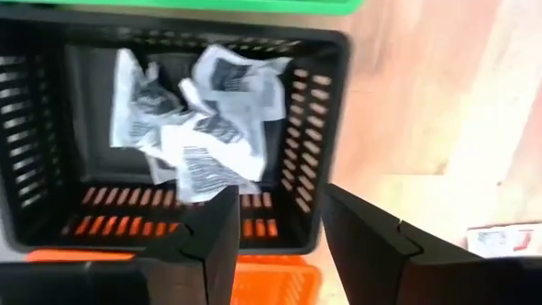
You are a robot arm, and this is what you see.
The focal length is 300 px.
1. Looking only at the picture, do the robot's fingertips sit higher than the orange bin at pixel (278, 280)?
Yep.
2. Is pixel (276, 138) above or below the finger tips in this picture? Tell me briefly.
Pixel (276, 138) appears above the finger tips in the picture.
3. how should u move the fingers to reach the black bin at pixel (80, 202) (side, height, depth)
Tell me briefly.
109 millimetres to the left, 35 millimetres down and 51 millimetres forward from the fingertips.
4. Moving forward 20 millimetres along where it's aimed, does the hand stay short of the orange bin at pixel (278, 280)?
Yep.
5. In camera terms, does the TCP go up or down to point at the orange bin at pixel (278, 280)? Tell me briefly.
It has to go down to point at the orange bin at pixel (278, 280).
